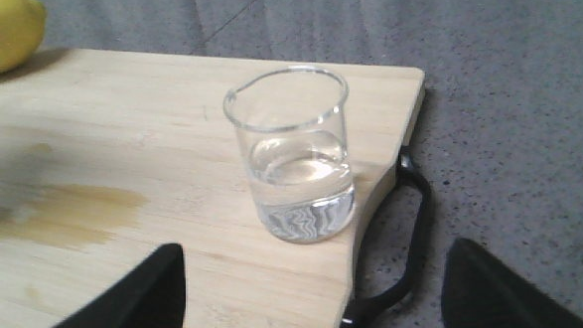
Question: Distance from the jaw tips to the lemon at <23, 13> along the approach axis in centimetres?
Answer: Approximately 28.0 cm

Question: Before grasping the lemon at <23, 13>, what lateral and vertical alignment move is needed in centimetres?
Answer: Left: 21.8 cm and up: 3.3 cm

